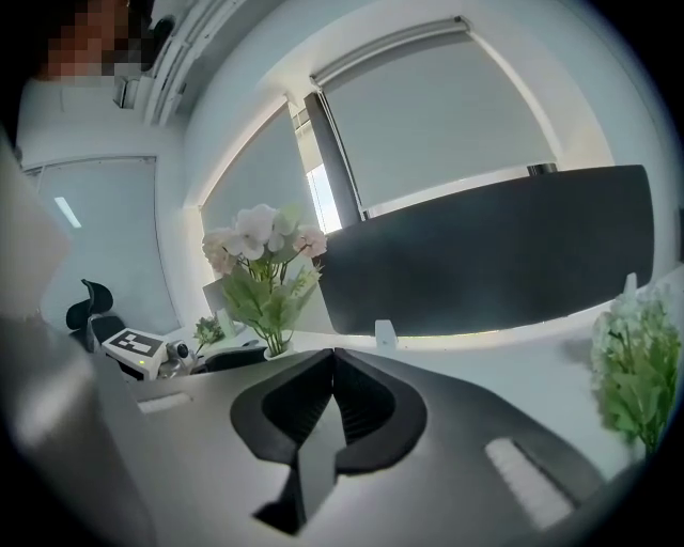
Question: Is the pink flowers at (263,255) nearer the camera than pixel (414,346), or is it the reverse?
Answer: Between the pink flowers at (263,255) and pixel (414,346), the one more in the foreground is the pink flowers at (263,255).

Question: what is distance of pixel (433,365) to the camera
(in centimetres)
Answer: Pixel (433,365) is at a depth of 21.5 centimetres.

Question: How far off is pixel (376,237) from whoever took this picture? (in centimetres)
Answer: In this image, the depth of pixel (376,237) is roughly 26.9 centimetres.

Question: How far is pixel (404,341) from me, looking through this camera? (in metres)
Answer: Seen from the camera, pixel (404,341) lies at a depth of 0.296 metres.

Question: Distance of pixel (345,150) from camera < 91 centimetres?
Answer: yep

